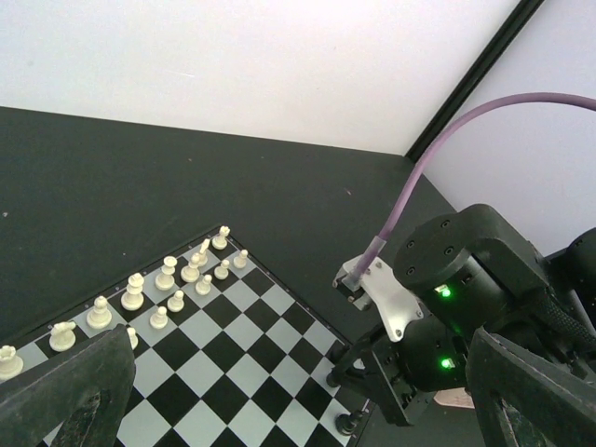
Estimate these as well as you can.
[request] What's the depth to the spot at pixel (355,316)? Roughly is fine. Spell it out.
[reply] Forty-eight centimetres.
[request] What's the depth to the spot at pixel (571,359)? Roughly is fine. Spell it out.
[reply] Twenty-one centimetres.
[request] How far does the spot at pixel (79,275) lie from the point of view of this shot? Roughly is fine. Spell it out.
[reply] Thirty-six centimetres.
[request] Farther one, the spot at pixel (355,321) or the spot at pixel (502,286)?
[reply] The spot at pixel (355,321).
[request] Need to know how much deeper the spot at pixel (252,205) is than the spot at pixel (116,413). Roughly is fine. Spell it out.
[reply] Forty-six centimetres.
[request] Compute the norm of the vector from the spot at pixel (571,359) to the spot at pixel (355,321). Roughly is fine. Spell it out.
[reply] Twenty-eight centimetres.
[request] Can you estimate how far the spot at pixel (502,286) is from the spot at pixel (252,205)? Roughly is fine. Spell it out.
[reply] Thirty-nine centimetres.
